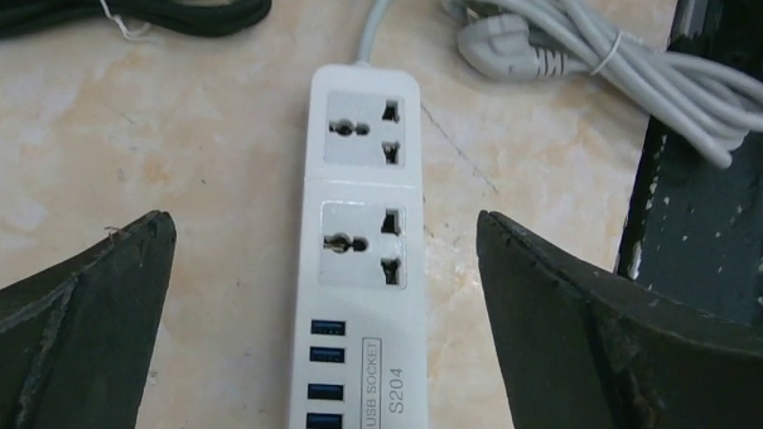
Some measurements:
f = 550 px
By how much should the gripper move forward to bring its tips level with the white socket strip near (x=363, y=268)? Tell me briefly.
Still 1.9 centimetres.

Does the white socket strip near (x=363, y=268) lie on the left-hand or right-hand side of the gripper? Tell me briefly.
Looks like right.

